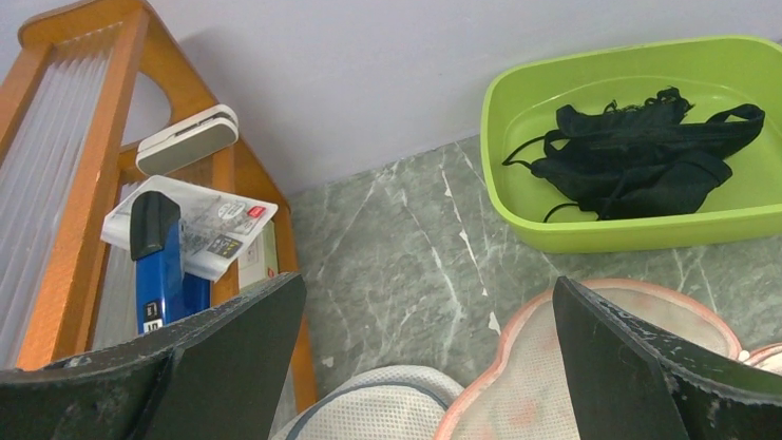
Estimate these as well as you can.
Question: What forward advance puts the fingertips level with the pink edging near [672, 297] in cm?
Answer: 14.7

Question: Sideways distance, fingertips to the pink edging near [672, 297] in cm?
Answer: right 22.2

